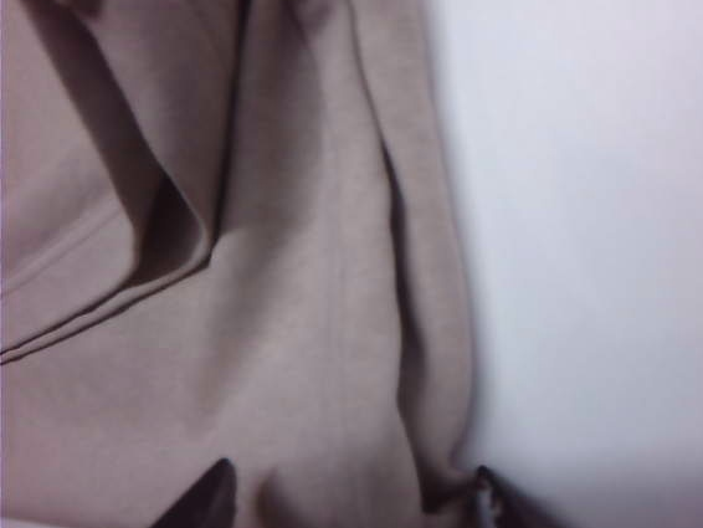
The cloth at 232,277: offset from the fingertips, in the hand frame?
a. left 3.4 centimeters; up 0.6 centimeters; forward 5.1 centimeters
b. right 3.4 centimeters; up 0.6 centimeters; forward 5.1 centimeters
a
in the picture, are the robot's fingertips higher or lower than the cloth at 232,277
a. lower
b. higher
a
